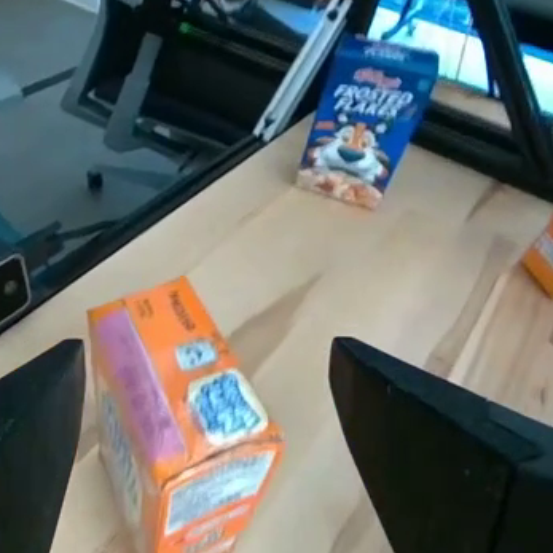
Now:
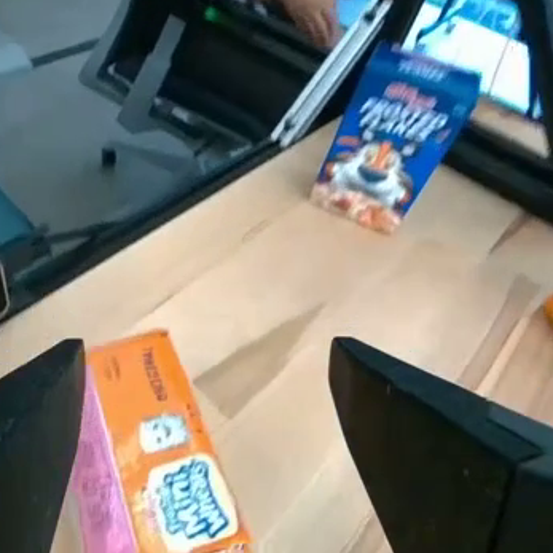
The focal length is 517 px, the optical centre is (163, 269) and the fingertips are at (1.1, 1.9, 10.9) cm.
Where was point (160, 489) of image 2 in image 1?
[198, 398]
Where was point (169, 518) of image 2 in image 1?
[210, 420]
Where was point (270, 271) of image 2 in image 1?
[267, 251]
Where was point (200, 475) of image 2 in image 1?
[231, 385]
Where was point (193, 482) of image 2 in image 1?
[226, 390]
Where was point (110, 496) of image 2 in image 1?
[158, 406]
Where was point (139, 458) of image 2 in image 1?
[177, 375]
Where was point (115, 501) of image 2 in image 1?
[162, 410]
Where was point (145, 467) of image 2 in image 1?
[184, 382]
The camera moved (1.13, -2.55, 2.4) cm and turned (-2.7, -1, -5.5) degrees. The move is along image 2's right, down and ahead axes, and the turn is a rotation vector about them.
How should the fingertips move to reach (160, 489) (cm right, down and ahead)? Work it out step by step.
Match in image 1: (198, 398)
Lens distortion: small
Corrected for the turn = (198, 398) rotated by (2.7, 1, 5.5) degrees = (195, 376)
Disparity in y = 376 - 489 = -113 px
Pixels from centre = 376 - 269 = 107 px
Depth = (focal length · move down - pixels from centre · move ahead) / disparity = (517 · (-2.55) - 107 · 2.4) / (-113) = (-1318.35 - 256.8) / (-113) = -1575.15 / (-113) = 13.9 cm
Right of the camera = (x - centre x) · depth / focal length = (160 - 163) · 13.9 / 517 = -0.1 cm
Down from the camera = (y - centre y) · depth / focal length = (489 - 269) · 13.9 / 517 = 5.9 cm
From the fingertips = (right, down, depth) - fingertips = (-0.1, 5.9, 13.9) - (1.1, 1.9, 10.9) = (-1.2, 4.0, 3.0) cm
Is that point where the fingertips would close? no
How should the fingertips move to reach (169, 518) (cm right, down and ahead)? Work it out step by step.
Match in image 1: (210, 420)
Lens distortion: small
Corrected for the turn = (210, 420) rotated by (2.7, 1, 5.5) degrees = (205, 398)
Disparity in y = 398 - 518 = -120 px
Pixels from centre = 398 - 269 = 129 px
Depth = (focal length · move down - pixels from centre · move ahead) / disparity = (517 · (-2.55) - 129 · 2.4) / (-120) = (-1318.35 - 309.6) / (-120) = -1627.95 / (-120) = 13.6 cm
Right of the camera = (x - centre x) · depth / focal length = (169 - 163) · 13.6 / 517 = 0.2 cm
Down from the camera = (y - centre y) · depth / focal length = (518 - 269) · 13.6 / 517 = 6.6 cm
From the fingertips = (right, down, depth) - fingertips = (0.2, 6.6, 13.6) - (1.1, 1.9, 10.9) = (-0.9, 4.7, 2.7) cm
Is that point where the fingertips would close? no
